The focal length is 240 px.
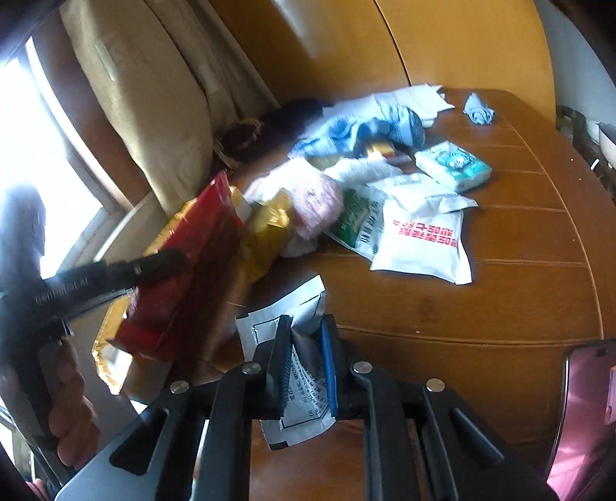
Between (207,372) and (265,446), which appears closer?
(265,446)

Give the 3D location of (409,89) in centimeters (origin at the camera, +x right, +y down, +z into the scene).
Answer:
(25.5, -42.4, 43.8)

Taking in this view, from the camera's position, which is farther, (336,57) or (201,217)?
(336,57)

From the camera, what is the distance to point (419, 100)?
15.05 inches

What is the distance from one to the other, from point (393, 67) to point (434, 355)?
0.642 meters

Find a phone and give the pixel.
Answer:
(585, 416)

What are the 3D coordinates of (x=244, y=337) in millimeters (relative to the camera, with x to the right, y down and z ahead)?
(-36, 45, 128)

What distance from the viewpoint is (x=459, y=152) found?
199 millimetres

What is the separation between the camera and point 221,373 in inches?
6.93

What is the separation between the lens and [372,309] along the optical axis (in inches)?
6.39

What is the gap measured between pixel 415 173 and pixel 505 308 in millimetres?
163

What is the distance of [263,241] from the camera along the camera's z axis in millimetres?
205

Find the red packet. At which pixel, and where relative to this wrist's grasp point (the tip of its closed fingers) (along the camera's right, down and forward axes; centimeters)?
(185, 278), offset (-9.5, -2.2, 3.6)

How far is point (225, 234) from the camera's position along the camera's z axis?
0.649 ft

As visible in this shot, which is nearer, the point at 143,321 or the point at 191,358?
the point at 143,321

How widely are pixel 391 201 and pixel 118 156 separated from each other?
20.61 inches

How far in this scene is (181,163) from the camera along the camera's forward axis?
0.410m

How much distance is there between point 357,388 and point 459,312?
103 mm

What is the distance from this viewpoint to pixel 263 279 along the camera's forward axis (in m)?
0.229

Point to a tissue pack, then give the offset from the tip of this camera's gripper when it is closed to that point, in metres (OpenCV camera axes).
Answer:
(454, 166), offset (0.148, -0.131, 0.063)

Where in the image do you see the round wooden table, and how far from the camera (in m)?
(481, 308), 0.124 m
